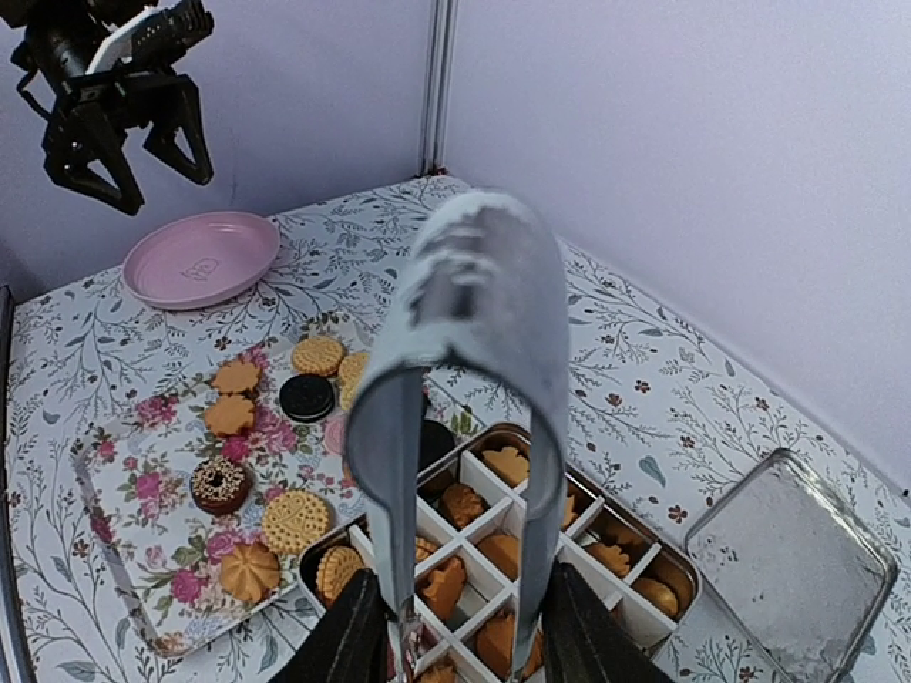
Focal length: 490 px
The straight-line distance between the gripper tips and the tan cookie @ x=295, y=520 is 0.24 m.
The sideways correction needed to align the end effector with the rectangular rose-patterned tray @ x=134, y=463 is 0.26 m to the left.
The forward offset of the rectangular rose-patterned tray @ x=134, y=463 from the gripper's fingertips along the gripper's pointing direction is 0.19 m.
